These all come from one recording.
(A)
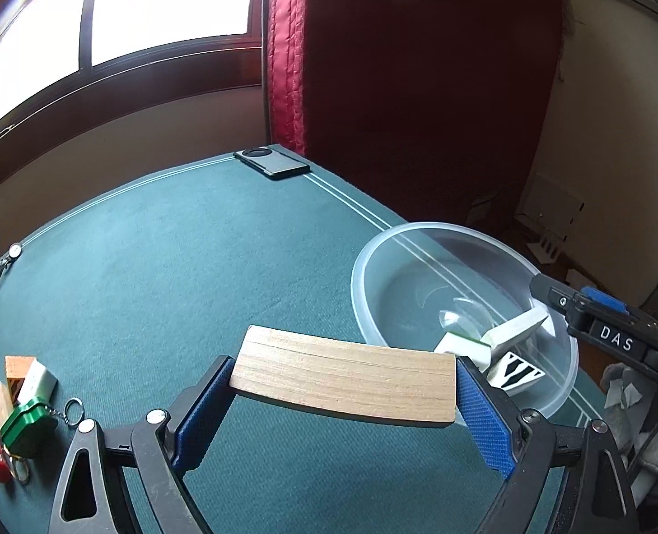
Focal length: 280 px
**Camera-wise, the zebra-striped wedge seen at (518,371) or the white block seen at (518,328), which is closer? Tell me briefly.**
Looks like the zebra-striped wedge.

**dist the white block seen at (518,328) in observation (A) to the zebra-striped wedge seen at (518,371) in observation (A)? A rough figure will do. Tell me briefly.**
Roughly 4 cm in a straight line.

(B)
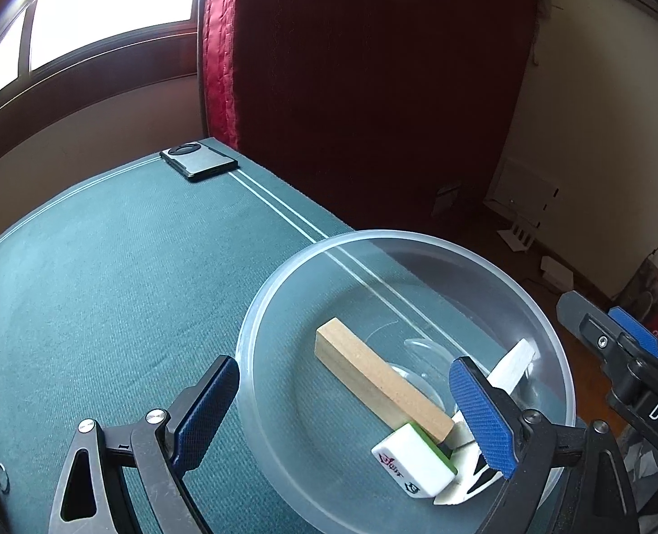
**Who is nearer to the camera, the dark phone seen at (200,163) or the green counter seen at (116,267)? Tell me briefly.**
The green counter, I think.

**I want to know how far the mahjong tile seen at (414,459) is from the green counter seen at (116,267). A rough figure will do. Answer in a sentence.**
They're about 26 cm apart.

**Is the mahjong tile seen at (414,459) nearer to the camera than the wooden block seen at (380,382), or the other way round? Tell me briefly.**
The mahjong tile, I think.

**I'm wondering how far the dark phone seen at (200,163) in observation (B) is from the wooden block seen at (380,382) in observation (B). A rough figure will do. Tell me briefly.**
36 cm

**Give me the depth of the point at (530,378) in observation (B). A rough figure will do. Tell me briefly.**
Approximately 16 cm.

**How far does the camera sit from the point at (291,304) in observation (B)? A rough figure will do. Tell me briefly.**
About 17 cm from the camera.

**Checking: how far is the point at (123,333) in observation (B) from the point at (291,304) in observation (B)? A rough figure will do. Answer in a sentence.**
It comes to 13 cm.

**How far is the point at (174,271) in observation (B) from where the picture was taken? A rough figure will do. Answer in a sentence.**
It's 20 cm away.

